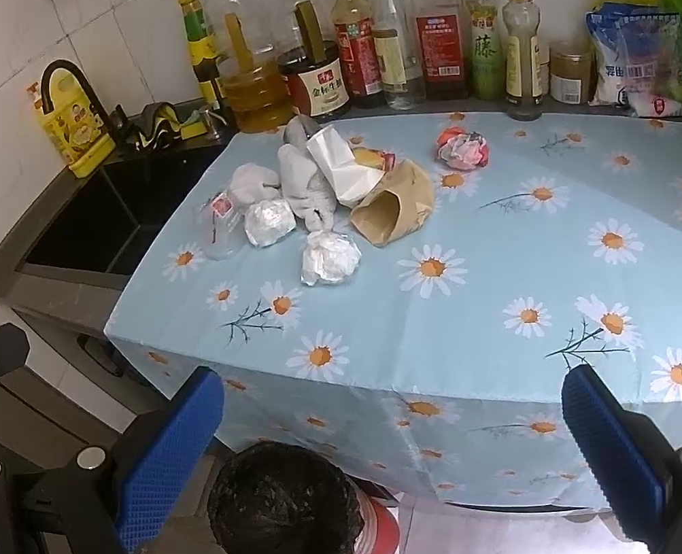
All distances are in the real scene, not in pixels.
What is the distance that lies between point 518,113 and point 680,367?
40.1cm

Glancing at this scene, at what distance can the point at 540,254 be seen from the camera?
36.0cm

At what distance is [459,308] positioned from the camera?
1.146ft

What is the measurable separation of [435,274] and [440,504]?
0.88m

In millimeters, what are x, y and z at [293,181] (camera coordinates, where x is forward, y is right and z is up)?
(428, -51, 99)

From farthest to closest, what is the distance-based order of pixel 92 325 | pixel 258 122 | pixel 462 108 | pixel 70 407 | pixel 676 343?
pixel 70 407
pixel 258 122
pixel 462 108
pixel 92 325
pixel 676 343

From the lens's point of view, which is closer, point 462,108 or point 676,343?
point 676,343

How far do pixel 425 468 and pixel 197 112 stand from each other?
749 millimetres

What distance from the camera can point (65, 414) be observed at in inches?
33.11

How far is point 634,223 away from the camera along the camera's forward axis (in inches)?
13.72

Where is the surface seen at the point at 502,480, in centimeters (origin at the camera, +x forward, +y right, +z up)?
(45.9, 19.8, -26.3)

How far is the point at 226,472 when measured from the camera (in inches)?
25.24

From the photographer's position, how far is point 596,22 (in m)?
0.42

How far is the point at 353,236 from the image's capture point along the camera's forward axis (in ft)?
1.46

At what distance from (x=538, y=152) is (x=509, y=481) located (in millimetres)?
424

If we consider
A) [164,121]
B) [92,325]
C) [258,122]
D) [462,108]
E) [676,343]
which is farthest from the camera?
[164,121]

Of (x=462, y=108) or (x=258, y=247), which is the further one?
(x=462, y=108)

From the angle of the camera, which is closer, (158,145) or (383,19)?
(383,19)

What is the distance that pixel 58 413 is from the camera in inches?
32.25

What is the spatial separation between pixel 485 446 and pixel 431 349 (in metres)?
0.13

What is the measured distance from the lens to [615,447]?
0.07m

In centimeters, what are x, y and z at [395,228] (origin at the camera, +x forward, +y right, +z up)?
(39.3, 5.1, 4.6)

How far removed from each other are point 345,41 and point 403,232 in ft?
1.13
